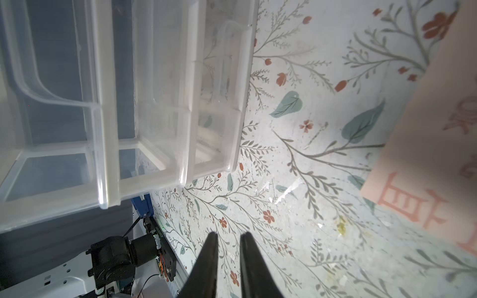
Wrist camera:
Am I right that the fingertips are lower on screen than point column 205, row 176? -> yes
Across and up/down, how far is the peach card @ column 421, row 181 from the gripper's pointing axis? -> 11.5 centimeters right; 2.5 centimeters up
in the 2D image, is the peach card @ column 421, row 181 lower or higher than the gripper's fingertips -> higher
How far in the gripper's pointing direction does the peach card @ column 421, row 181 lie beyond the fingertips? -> ~2.0 centimeters
